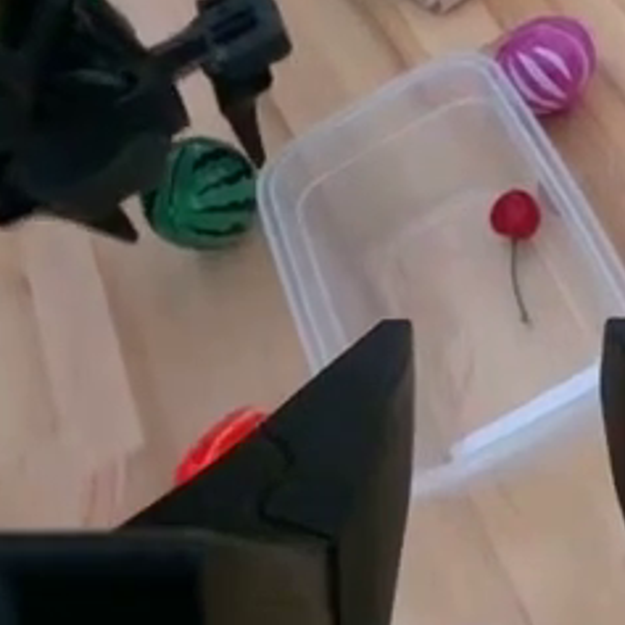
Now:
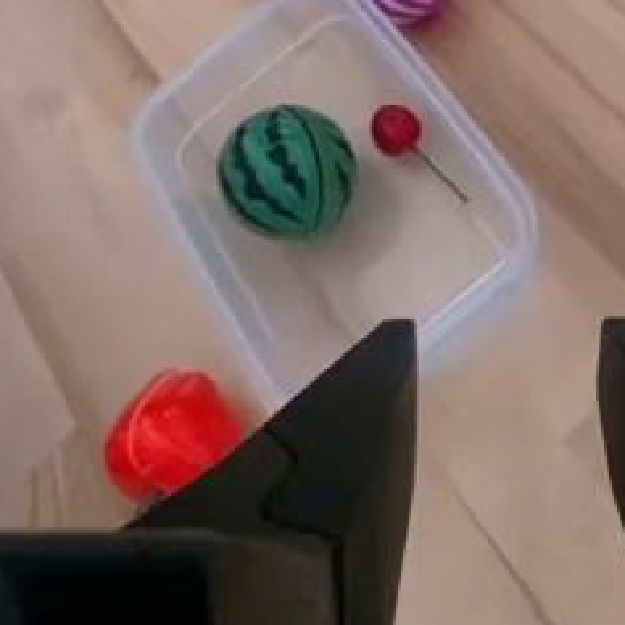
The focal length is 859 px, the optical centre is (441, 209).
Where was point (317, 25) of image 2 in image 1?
[454, 103]
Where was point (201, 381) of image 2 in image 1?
hidden
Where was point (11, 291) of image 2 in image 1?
[108, 299]
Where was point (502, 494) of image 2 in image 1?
[560, 602]
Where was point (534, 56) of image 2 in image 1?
out of view
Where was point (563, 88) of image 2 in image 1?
out of view
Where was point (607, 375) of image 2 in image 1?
on the gripper
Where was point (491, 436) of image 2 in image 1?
[558, 540]
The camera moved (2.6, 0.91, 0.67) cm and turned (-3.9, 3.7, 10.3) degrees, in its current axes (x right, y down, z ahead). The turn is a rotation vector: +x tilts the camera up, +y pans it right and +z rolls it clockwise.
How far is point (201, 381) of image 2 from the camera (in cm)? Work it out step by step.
Same point in image 1: hidden, so can't triangulate
Depth by eye ≈ 38.1 cm
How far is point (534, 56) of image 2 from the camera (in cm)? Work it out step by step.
Same point in image 1: out of view, so can't triangulate
Depth by eye ≈ 41.3 cm
